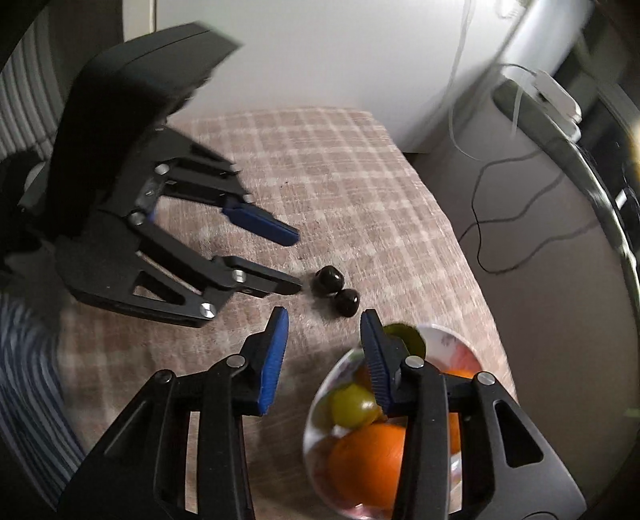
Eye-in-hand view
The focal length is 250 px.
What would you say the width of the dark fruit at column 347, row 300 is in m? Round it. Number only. 0.02
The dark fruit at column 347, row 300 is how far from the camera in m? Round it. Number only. 0.20
